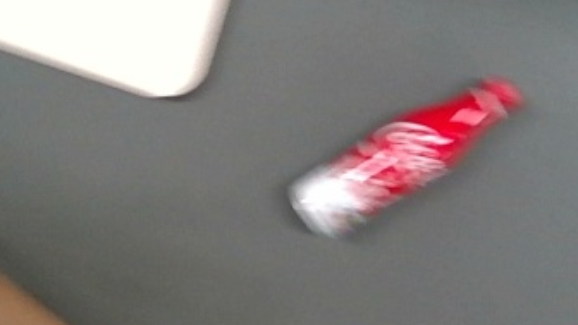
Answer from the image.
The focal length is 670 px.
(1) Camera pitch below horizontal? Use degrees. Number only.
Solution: 80
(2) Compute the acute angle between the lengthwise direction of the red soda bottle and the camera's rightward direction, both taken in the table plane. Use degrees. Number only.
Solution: 34
